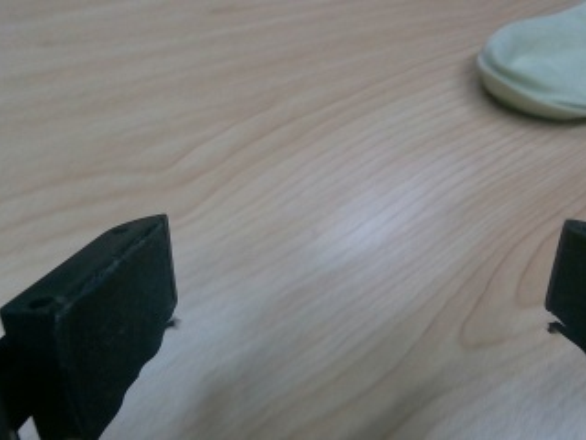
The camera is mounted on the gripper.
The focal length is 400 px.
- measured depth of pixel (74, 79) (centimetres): 19.6
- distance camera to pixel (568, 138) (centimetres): 18.4
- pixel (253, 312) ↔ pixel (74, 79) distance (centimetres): 15.0
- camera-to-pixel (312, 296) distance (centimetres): 13.1
